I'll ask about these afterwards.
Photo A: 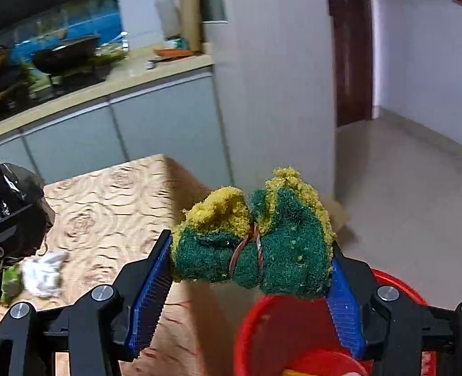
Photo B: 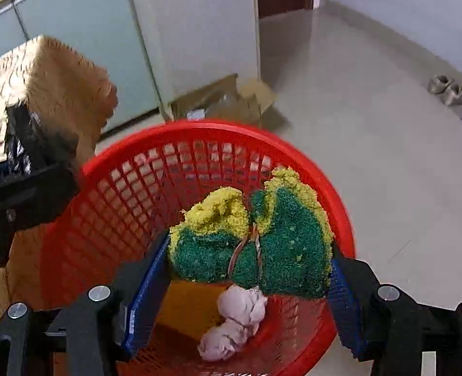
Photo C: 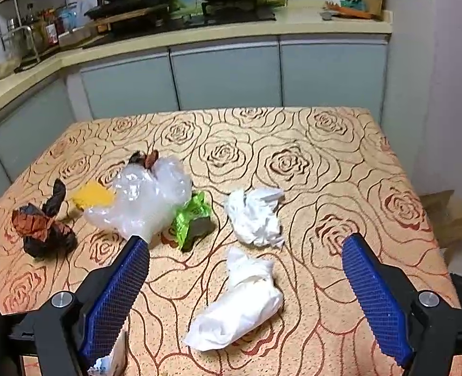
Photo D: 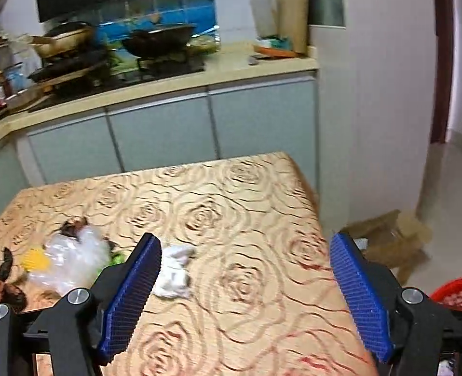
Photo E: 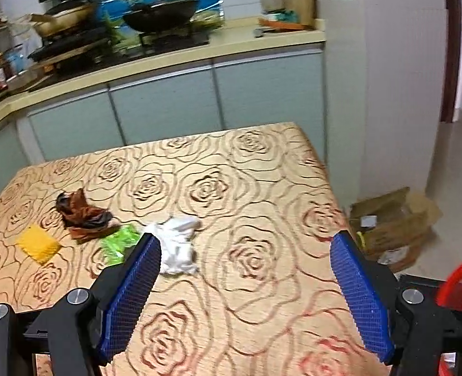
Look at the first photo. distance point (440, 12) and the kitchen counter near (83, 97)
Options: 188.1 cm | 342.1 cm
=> 188.1 cm
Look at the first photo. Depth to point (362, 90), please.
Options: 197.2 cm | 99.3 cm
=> 197.2 cm
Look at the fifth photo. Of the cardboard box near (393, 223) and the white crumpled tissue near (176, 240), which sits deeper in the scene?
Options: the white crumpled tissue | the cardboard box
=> the cardboard box
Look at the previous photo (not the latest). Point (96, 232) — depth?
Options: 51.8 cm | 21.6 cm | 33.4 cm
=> 33.4 cm
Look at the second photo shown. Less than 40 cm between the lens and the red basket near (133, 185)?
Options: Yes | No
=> Yes
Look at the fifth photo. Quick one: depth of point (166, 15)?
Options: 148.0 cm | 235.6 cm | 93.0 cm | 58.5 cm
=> 93.0 cm
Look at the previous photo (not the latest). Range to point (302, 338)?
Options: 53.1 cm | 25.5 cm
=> 25.5 cm
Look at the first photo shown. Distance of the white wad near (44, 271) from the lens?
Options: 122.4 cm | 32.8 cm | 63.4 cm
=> 32.8 cm
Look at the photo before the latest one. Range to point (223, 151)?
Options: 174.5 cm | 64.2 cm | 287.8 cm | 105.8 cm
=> 105.8 cm
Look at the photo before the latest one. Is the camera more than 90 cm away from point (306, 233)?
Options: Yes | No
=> No
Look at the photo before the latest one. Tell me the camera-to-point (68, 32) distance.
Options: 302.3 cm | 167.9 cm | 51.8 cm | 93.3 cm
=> 93.3 cm
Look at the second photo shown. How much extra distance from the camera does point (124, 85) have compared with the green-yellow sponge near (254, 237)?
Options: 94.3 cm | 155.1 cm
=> 94.3 cm
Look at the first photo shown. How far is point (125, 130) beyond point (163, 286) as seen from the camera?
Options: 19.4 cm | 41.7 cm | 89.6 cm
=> 89.6 cm
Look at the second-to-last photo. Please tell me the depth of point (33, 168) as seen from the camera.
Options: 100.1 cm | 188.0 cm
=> 100.1 cm
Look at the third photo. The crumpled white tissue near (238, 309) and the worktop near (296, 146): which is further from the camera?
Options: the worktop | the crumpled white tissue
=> the worktop
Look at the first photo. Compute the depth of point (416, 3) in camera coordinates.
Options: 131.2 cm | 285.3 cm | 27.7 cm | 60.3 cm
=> 131.2 cm
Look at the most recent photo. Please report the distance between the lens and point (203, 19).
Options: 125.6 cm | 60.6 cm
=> 125.6 cm
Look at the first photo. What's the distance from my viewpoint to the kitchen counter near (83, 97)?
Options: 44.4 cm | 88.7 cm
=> 88.7 cm
